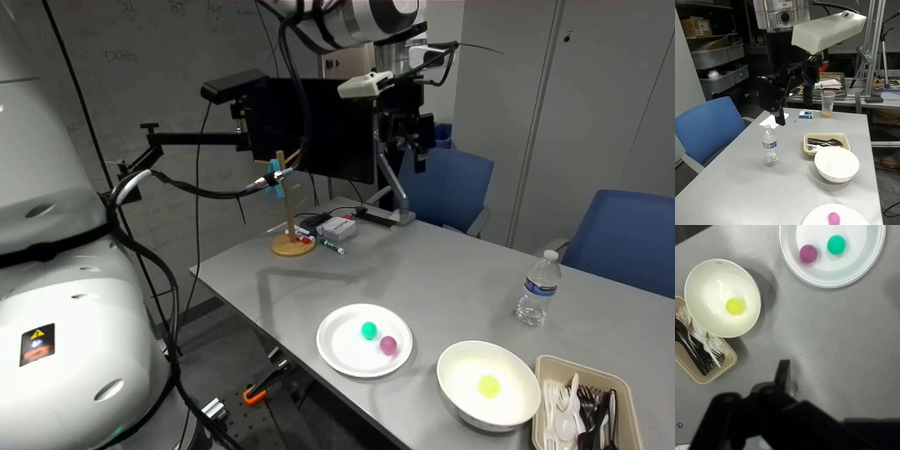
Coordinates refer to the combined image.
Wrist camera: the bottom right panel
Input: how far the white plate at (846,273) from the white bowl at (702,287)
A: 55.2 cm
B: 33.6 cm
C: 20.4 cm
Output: B
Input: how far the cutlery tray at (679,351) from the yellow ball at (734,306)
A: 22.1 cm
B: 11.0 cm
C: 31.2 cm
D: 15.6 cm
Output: A
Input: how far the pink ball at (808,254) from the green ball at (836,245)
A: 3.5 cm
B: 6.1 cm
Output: B
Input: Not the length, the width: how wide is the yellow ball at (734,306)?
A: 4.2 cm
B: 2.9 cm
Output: A
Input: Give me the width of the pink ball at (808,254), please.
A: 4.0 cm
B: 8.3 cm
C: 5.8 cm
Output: A
